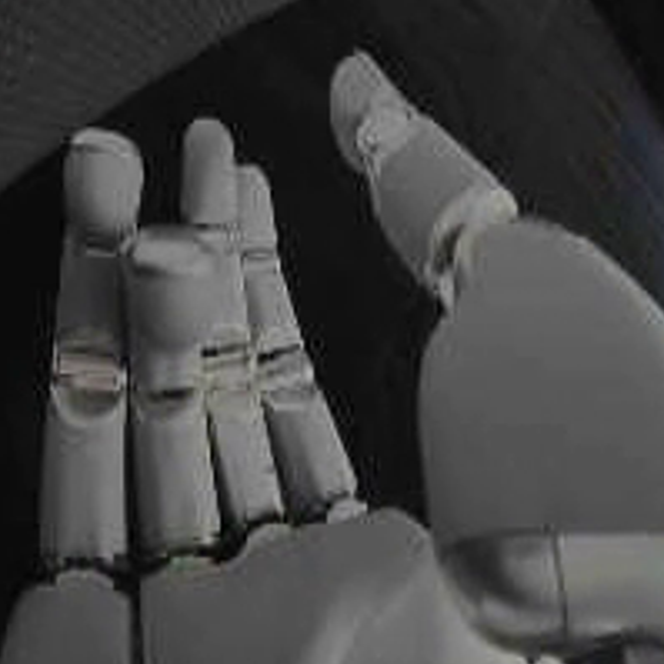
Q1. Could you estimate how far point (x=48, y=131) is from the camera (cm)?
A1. 23.8 cm

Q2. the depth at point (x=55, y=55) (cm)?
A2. 19.5 cm

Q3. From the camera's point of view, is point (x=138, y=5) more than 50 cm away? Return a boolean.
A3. False

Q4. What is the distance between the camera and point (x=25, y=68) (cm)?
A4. 18.2 cm

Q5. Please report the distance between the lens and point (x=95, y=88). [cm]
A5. 24.8 cm

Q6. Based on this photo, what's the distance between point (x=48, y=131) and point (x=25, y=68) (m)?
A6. 0.060 m

